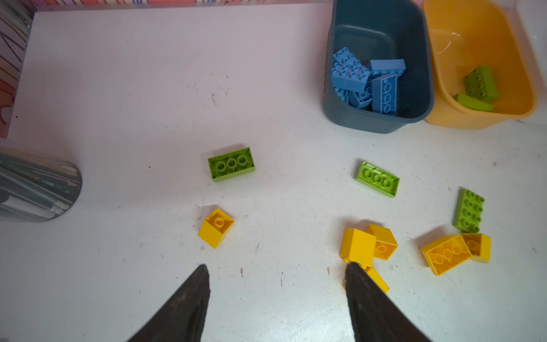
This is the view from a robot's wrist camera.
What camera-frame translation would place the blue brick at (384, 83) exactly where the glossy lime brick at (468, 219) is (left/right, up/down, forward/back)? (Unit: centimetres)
right 12.7 centimetres, down 20.2 centimetres, back 0.8 centimetres

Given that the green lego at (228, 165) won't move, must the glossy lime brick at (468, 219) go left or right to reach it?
left

